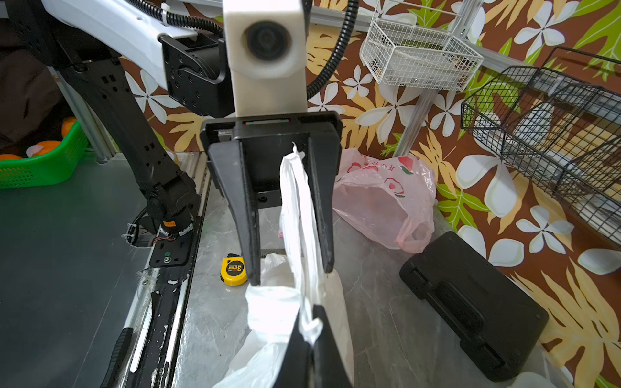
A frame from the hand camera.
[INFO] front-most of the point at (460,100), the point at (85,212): The point at (85,212)
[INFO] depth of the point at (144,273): 448 mm
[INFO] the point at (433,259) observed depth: 494 mm
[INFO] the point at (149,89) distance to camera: 590 mm
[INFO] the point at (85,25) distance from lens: 254 mm
